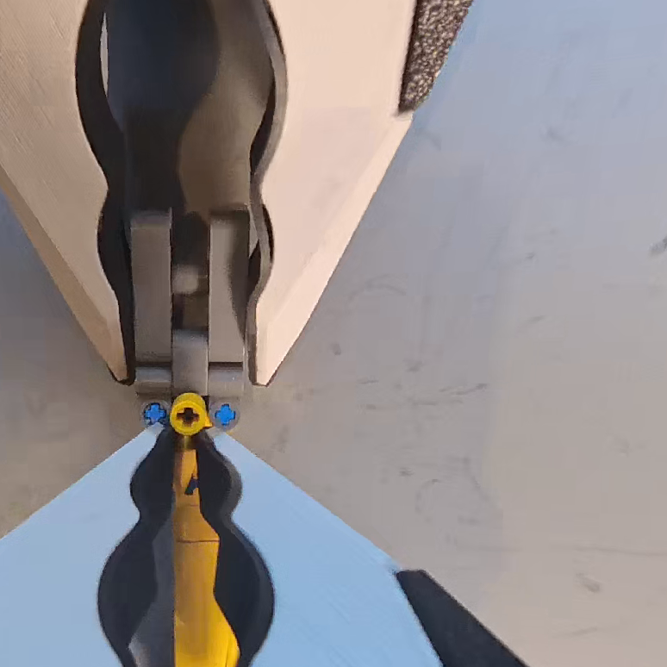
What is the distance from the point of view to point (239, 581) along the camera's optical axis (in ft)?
0.321

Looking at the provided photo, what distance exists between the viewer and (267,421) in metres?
0.175

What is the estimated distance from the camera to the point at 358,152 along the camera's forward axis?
0.427ft

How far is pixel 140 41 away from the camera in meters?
0.181

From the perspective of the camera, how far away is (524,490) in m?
0.185

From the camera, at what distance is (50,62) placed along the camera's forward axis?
116 mm

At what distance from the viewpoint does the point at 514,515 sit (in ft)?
0.603

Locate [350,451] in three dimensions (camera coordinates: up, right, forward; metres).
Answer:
(-0.031, 0.003, 0.178)

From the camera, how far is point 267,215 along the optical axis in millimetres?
134

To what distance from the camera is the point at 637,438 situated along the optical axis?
0.631 feet
